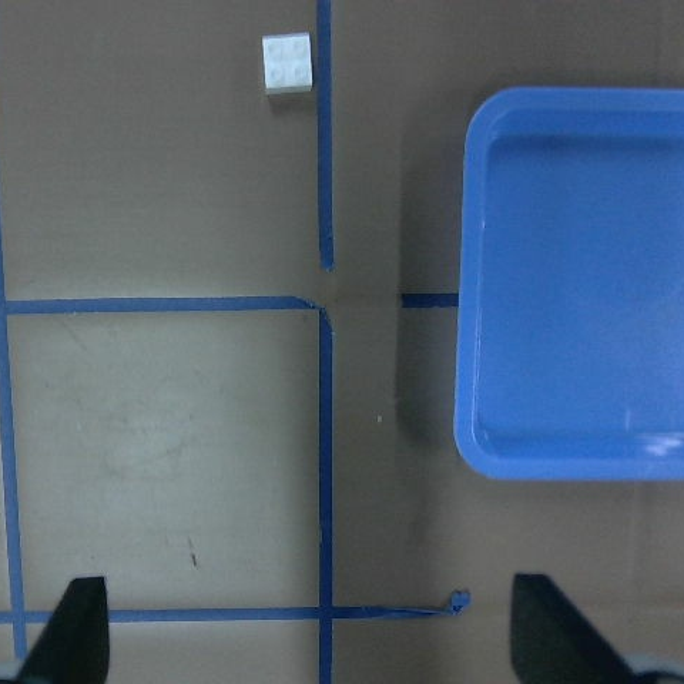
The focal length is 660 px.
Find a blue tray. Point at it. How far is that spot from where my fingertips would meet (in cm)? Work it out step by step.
Where the fingertips would meet: at (312, 581), depth ≈ 16.0 cm
Blue tray: at (586, 324), depth ≈ 47.5 cm
Forward = object depth - fingertip depth = 47.5 - 16.0 = 31.5 cm
Right of the fingertips ≈ 22.1 cm
Down from the fingertips ≈ -7.1 cm
Total distance = √(forward² + right² + down²) = √(31.5² + 22.1² + (-7.1)²) = 39.1 cm
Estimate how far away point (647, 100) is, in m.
0.43
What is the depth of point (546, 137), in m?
0.46
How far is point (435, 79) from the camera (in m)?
0.46
